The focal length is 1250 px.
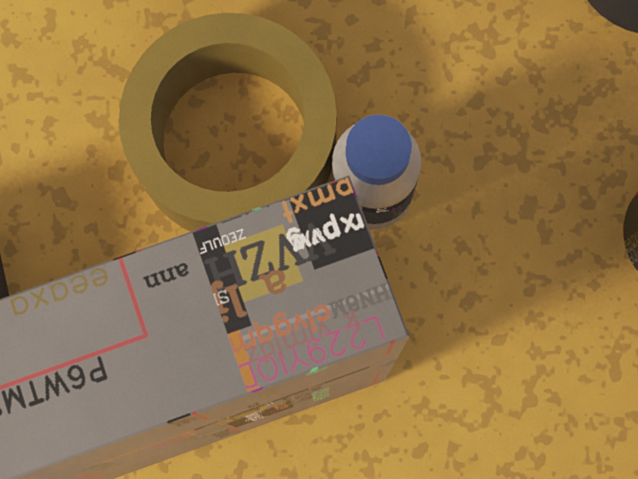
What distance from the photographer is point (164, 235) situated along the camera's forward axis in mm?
654

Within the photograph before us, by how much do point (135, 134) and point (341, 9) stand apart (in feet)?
0.458

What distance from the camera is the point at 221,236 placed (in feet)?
1.411

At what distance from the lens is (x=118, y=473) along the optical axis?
1.975 ft

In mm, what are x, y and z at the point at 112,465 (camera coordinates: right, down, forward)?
(-87, 95, 526)

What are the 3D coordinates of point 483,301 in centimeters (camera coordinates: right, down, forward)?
(8.5, 3.2, 64.6)

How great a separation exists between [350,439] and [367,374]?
10.0cm

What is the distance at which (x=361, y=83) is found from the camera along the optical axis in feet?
2.192

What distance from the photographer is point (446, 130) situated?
2.174 ft

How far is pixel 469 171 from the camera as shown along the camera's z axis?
0.659 metres

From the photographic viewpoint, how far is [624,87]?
666mm

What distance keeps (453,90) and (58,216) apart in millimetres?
219

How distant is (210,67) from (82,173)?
0.289 ft

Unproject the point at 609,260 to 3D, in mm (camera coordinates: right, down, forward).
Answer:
(150, 11, 649)

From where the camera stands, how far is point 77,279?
428 mm

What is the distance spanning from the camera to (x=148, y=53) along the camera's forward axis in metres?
0.622
